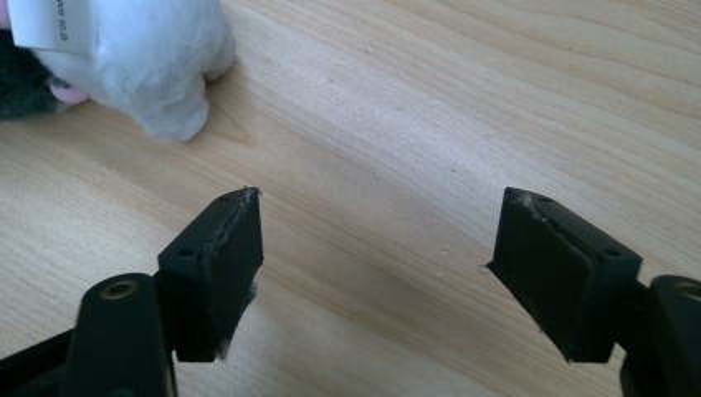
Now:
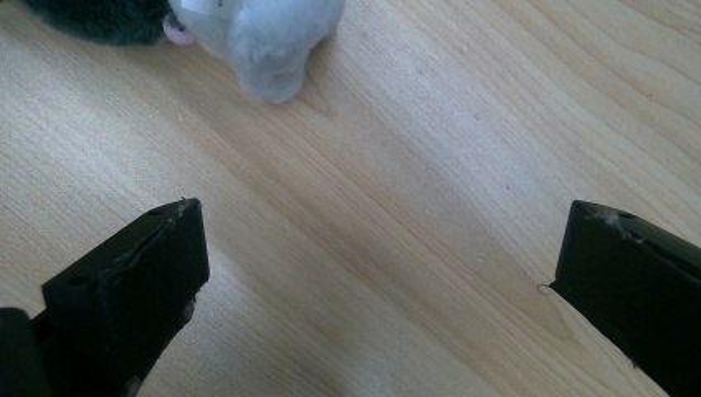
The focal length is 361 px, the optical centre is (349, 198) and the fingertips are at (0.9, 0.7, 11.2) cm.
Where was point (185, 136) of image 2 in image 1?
[107, 196]
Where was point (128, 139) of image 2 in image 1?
[48, 212]
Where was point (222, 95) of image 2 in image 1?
[138, 147]
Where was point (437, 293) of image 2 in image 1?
[407, 300]
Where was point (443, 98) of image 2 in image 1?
[361, 99]
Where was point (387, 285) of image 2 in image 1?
[350, 303]
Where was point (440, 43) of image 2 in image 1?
[345, 50]
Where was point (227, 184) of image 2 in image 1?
[158, 234]
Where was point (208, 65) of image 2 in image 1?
[119, 122]
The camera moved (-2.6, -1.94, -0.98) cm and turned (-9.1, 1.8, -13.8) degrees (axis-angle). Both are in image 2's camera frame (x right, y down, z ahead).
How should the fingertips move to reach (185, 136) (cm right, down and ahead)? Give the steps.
In image 1: (107, 196)
Lens distortion: small
Without the rotation = (107, 196) rotated by (9.1, -1.8, 13.8) degrees = (98, 76)
Shift in x = 98 - 185 = -87 px
Pixels from centre = 98 - 349 = -251 px
Depth = (focal length × move right - pixels from centre × move ahead) / shift = (361 × (-2.6) - (-251) × (-0.98)) / (-87) = (-938.6 - 245.98) / (-87) = -1184.58 / (-87) = 13.6 cm
Right of the camera = (x - centre x) × depth / focal length = (185 - 349) × 13.6 / 361 = -6.2 cm
Down from the camera = (y - centre y) × depth / focal length = (136 - 198) × 13.6 / 361 = -2.3 cm
From the fingertips = (right, down, depth) - fingertips = (-6.2, -2.3, 13.6) - (0.9, 0.7, 11.2) = (-7.1, -3.0, 2.4) cm
Would closing now pinch that exact spot? no
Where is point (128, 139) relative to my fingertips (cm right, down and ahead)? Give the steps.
In image 1: (48, 212)
Lens distortion: small
Without the rotation = (48, 212) rotated by (9.1, -1.8, 13.8) degrees = (34, 77)
Shift in x = 34 - 128 = -94 px
Pixels from centre = 34 - 349 = -315 px
Depth = (focal length × move right - pixels from centre × move ahead) / shift = (361 × (-2.6) - (-315) × (-0.98)) / (-94) = (-938.6 - 308.7) / (-94) = -1247.3 / (-94) = 13.3 cm
Right of the camera ≈ -8.3 cm
Down from the camera ≈ -2.2 cm
From the fingertips = (right, down, depth) - fingertips = (-8.3, -2.2, 13.3) - (0.9, 0.7, 11.2) = (-9.2, -2.9, 2.1) cm
Would closing now pinch that exact spot? no
